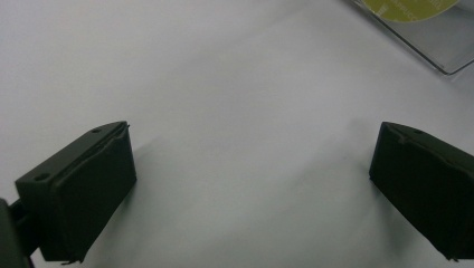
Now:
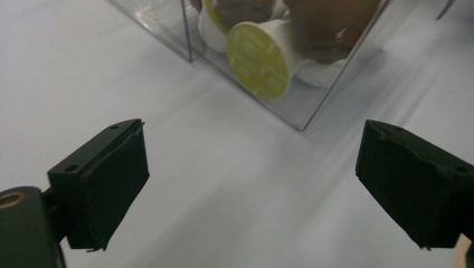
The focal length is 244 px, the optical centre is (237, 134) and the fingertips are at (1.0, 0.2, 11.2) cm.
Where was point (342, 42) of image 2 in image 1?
out of view
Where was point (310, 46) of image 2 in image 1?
out of view
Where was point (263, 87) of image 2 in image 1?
[402, 1]
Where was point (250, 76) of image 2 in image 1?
out of view
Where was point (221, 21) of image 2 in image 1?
out of view
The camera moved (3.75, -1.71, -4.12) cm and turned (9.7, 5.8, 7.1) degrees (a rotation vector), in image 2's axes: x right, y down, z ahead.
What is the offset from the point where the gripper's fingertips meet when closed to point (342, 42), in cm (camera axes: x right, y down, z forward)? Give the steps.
In image 1: out of view, so can't triangulate
Depth ≈ 12.1 cm
Right of the camera = (x - centre x) * depth / focal length = (342 - 237) * 12.1 / 244 = 5.2 cm
Down from the camera = (y - centre y) * depth / focal length = (42 - 134) * 12.1 / 244 = -4.6 cm
Offset = (right, down, depth) - fingertips = (5.2, -4.6, 12.1) - (1.0, 0.2, 11.2) = (4.2, -4.8, 0.9) cm
Would closing now pinch that exact spot? no
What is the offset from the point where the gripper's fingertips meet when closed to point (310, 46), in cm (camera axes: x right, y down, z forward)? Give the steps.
In image 1: out of view, so can't triangulate
Depth ≈ 13.2 cm
Right of the camera = (x - centre x) * depth / focal length = (310 - 237) * 13.2 / 244 = 3.9 cm
Down from the camera = (y - centre y) * depth / focal length = (46 - 134) * 13.2 / 244 = -4.8 cm
Offset = (right, down, depth) - fingertips = (3.9, -4.8, 13.2) - (1.0, 0.2, 11.2) = (2.9, -5.0, 2.0) cm
Would closing now pinch that exact spot? no
